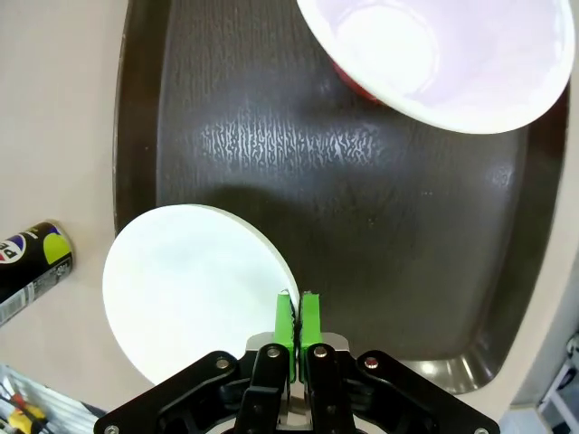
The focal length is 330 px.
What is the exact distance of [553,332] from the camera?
4.292ft

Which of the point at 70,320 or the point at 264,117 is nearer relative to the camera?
the point at 264,117

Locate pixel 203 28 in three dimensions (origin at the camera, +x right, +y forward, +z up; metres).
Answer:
(-0.058, 0.177, 0.124)

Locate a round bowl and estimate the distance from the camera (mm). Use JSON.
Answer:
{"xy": [185, 289], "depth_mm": 171}

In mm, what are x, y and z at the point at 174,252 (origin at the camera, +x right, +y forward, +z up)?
(-62, 160, -14)

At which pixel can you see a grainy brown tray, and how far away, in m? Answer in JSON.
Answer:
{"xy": [362, 181], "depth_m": 0.199}

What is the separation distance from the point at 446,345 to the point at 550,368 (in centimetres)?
196.7

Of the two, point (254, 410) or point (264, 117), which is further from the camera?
point (264, 117)

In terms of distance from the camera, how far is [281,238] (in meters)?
0.21

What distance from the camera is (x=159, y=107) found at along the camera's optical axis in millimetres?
192

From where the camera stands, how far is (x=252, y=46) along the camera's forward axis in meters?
0.18

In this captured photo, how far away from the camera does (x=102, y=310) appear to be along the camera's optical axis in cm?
24.3

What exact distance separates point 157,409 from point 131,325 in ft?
0.36

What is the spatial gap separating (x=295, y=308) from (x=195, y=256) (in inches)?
2.30

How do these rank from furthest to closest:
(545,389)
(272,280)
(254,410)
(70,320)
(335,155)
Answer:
(545,389)
(70,320)
(335,155)
(272,280)
(254,410)

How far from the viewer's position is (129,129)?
18.0 cm

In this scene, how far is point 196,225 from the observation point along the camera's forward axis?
0.498 feet

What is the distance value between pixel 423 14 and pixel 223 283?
19.9cm

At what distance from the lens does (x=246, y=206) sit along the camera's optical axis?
207 millimetres
